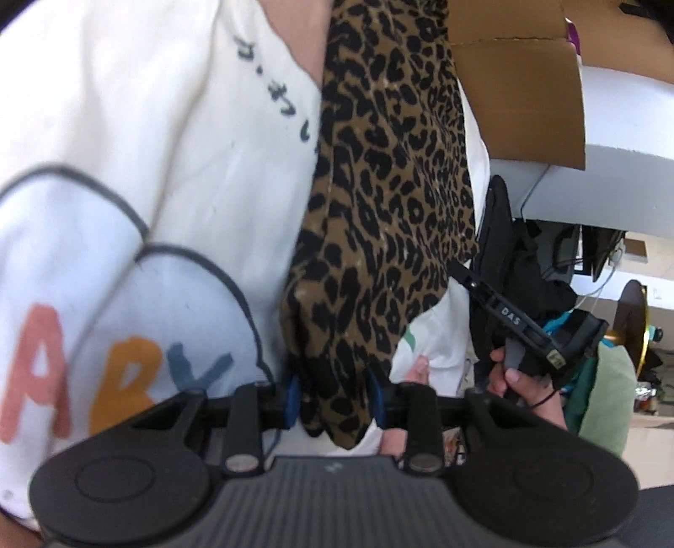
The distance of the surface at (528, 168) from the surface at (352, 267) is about 20.2 inches.
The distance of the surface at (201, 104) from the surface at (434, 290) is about 9.0 inches.
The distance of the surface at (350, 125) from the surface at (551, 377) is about 13.0 inches.
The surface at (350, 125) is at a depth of 5.7 inches.
